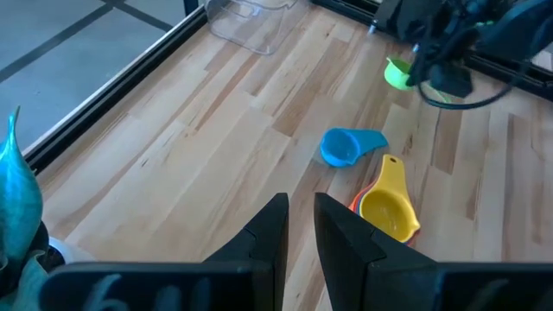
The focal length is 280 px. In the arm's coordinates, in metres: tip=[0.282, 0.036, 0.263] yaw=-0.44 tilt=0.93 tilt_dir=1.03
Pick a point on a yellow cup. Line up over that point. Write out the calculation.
Yellow cup: pixel (386, 210)
Spot straight below the gripper: (259, 295)
Offset right in the image ≈ 0.164 m
Offset up in the image ≈ 0.099 m
Image right, in the arm's axes = (cos(yaw), sin(yaw)) = (cos(-0.44), sin(-0.44)) = (0.905, -0.426)
Image up, in the arm's axes = (-sin(yaw), cos(yaw)) = (0.426, 0.905)
Move = offset right × image right + offset up × image up = 0.164 × (0.905, -0.426) + 0.099 × (0.426, 0.905) = (0.191, 0.020) m
New position = tip + move = (0.282, 0.036) + (0.191, 0.020) = (0.473, 0.056) m
Length of the move = √(0.191² + 0.020²) = 0.192 m
Lined up already (within 0.02 m)? 0.192 ≥ 0.02, so no
